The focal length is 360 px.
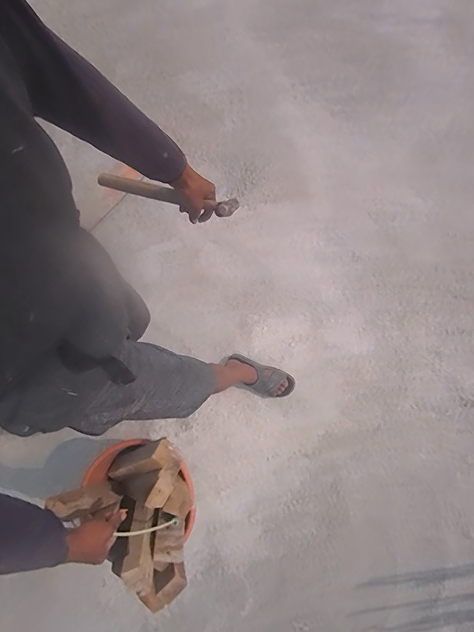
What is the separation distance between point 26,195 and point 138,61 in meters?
2.270

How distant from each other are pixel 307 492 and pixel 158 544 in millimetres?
785

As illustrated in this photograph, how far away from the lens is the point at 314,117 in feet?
6.386

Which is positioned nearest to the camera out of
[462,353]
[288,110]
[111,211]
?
[462,353]

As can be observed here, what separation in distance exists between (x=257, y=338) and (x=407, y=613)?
44.24 inches

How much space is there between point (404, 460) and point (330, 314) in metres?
0.659

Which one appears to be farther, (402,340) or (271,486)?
(402,340)

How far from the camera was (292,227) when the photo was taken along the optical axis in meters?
1.712

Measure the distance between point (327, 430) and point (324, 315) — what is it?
1.607ft

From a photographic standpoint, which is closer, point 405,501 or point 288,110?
point 405,501

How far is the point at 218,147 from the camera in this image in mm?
1883

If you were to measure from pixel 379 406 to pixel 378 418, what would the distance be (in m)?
0.051

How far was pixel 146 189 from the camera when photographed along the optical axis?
2.687ft

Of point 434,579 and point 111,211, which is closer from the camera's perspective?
point 434,579

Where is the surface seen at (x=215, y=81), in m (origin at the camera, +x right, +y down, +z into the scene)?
(-0.122, -1.318, 2.027)

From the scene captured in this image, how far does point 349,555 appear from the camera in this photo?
1293 mm

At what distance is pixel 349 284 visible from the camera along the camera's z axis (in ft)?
5.336

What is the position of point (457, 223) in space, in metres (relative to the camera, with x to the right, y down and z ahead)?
(1.028, -0.430, 1.680)

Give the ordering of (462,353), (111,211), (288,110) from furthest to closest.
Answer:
(288,110) → (111,211) → (462,353)

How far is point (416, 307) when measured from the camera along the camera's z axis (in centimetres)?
157.7

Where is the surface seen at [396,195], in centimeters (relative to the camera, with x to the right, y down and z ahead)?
(76.9, -57.8, 173.0)

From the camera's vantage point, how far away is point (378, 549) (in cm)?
130.5

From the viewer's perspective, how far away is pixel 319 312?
1.602 metres
